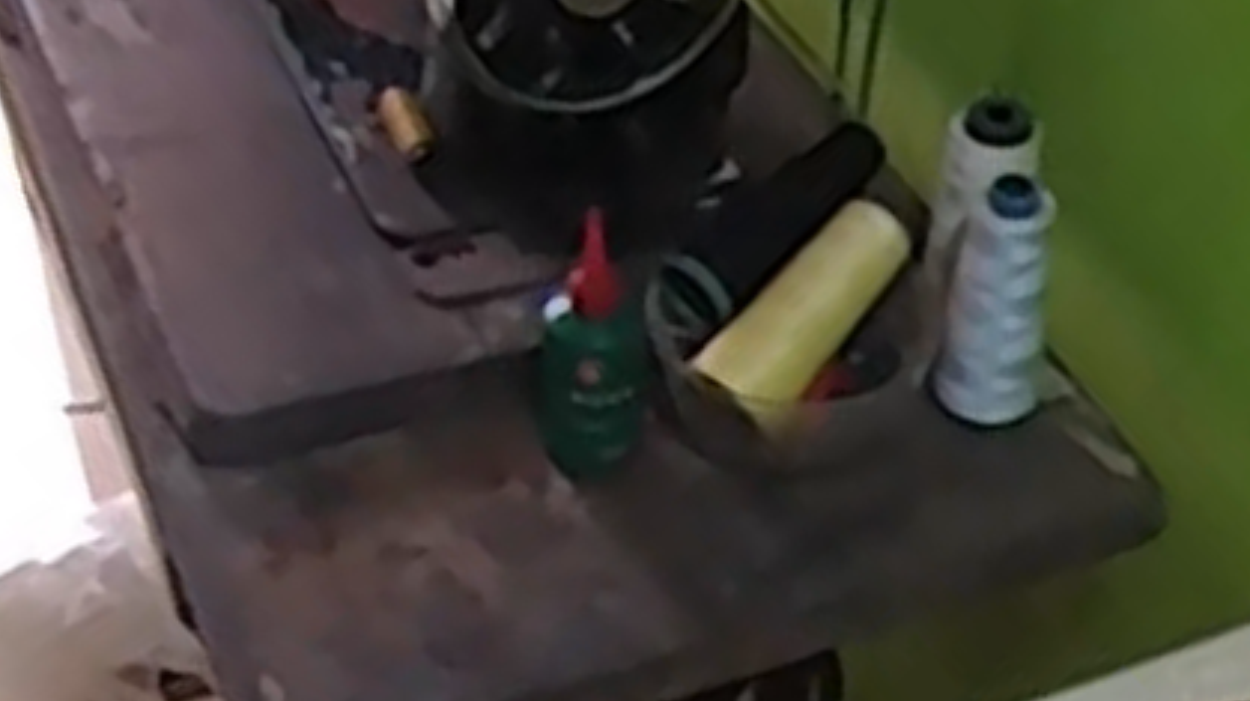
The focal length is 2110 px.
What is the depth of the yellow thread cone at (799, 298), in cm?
88.6
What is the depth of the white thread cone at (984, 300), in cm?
89.3
